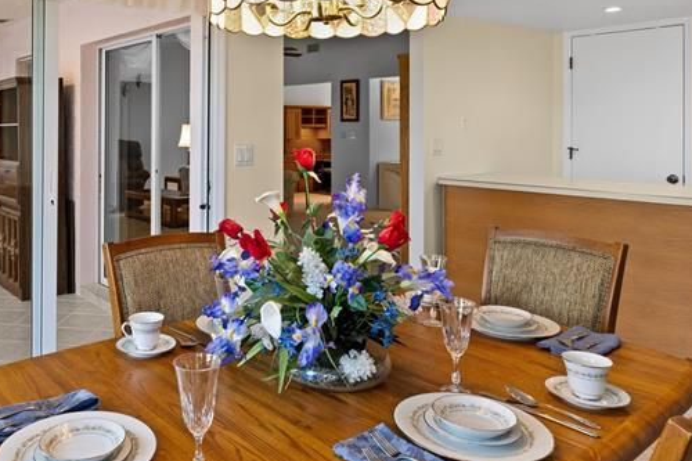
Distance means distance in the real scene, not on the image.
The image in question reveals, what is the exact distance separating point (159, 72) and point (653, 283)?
9.70 feet

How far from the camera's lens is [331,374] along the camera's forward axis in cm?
149

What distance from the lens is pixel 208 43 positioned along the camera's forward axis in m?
3.13

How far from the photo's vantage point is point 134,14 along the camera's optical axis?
338 centimetres

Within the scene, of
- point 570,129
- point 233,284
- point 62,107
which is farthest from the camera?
point 570,129

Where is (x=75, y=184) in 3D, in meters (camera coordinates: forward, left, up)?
(4.25, 1.97, 0.33)

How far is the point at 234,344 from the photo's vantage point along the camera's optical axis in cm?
130

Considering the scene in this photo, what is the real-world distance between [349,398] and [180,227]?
8.55 feet

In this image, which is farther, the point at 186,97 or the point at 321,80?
the point at 321,80

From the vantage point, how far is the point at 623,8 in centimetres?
458

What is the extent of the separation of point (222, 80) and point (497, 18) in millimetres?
2369

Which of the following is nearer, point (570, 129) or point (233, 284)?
point (233, 284)

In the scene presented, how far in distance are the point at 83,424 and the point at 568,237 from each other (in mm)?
1720

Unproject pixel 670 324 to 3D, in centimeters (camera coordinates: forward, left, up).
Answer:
(370, -160, -46)

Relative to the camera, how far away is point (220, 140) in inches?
126

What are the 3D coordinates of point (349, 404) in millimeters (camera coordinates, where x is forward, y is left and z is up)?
(1441, 6, -378)

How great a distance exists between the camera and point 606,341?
1.92m

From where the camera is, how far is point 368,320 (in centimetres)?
149

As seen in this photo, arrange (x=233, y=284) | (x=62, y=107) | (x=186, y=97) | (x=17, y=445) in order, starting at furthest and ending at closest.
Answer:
(x=62, y=107) → (x=186, y=97) → (x=233, y=284) → (x=17, y=445)

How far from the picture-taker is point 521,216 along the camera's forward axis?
13.6 ft

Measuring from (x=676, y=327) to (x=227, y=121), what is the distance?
99.5 inches

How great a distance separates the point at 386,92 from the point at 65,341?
516 cm

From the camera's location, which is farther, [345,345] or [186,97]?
[186,97]
